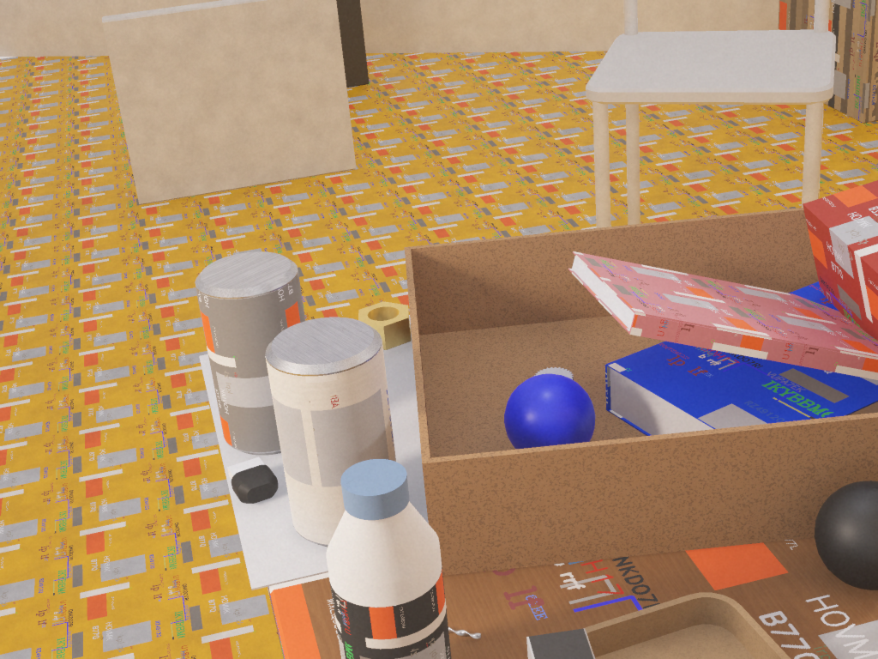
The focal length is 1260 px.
Could you check which is nearer to the camera, the spot at pixel 120,297 or the plug at 253,480? the plug at 253,480
How far from the camera would you say the ball at 549,413 is? 2.5ft
Could you tell me how far apart the plug at 253,480 and the ball at 549,413 really are? 0.6ft
The can at 241,339 and the spot at pixel 3,80: how much farther off is the second one? 12.6ft
How far from the can at 241,339 is the spot at pixel 726,174? 8.3ft
Which one is deeper in the image, the spot at pixel 726,174 or the spot at pixel 52,393? the spot at pixel 726,174
How far is the spot at pixel 568,549 from me, looking through this camera? 2.3ft
